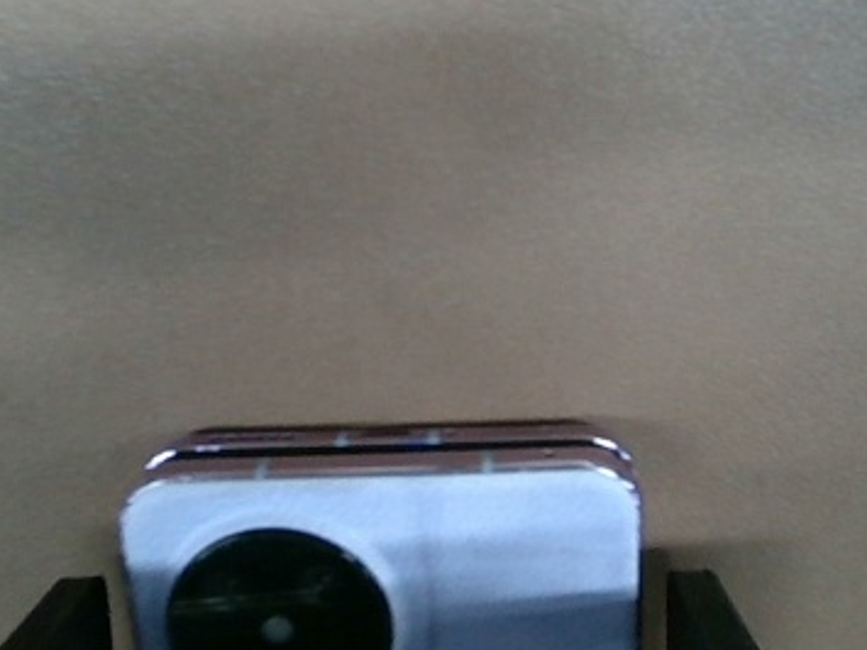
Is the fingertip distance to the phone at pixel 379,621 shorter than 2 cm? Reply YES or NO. NO
